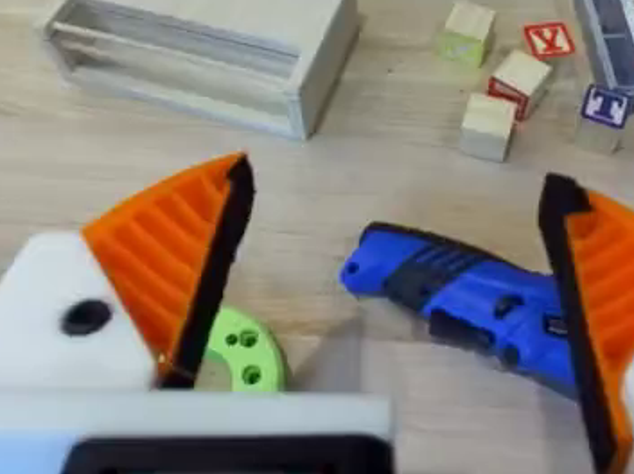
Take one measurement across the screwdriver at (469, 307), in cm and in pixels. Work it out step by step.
Actual span ≈ 5.1 cm
Opposite edges: (453, 344), (493, 255)
Span in the image = sqrt((493 - 453)^2 + (344 - 255)^2) = 98 px
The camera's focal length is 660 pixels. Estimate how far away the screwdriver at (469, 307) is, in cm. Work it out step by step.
Depth = focal length * actual span / span in the image = 660 * 5.1 / 98 = 34.3 cm
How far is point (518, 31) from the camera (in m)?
0.49
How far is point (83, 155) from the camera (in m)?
0.43
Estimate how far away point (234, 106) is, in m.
0.44
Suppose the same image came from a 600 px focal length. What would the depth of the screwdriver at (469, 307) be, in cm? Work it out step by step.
Depth = focal length * actual span / span in the image = 600 * 5.1 / 98 = 31.2 cm
